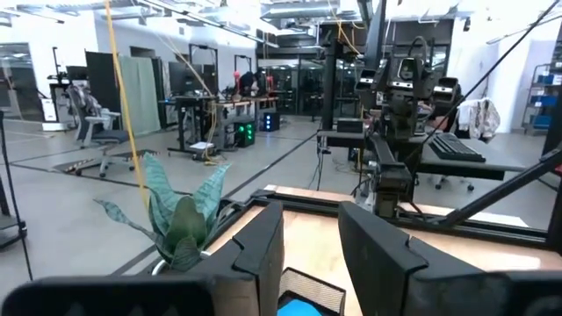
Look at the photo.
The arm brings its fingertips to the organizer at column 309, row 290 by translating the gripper 3.0 cm right, 28.3 cm down and 24.8 cm forward.
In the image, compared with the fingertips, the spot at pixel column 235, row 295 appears lower.
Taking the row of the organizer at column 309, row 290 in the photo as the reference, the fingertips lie above it.
